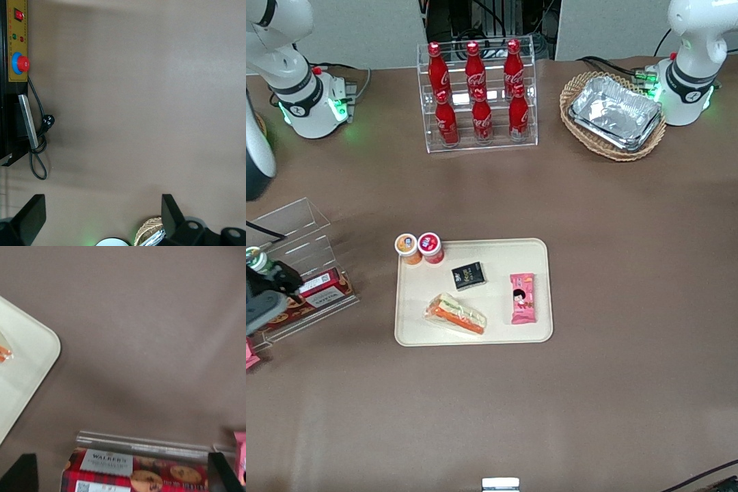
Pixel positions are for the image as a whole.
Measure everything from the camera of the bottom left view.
Prompt: from the fingertips, is the tray located at column 11, row 375 under 700 millimeters away
Response: Yes

Prompt: Given the gripper's current pointing direction, how far ahead of the fingertips is the red biscuit box located at column 140, row 483? No need to be exact.
Response: About 216 millimeters

Prompt: What lateral correction lines the TCP up with the red biscuit box located at column 140, row 483? No need to be exact.
Response: Right: 4 millimeters

Prompt: From the gripper's perspective, how far above or below its aim is the red biscuit box located at column 140, row 483? No need to be exact.
Response: Down: 147 millimeters

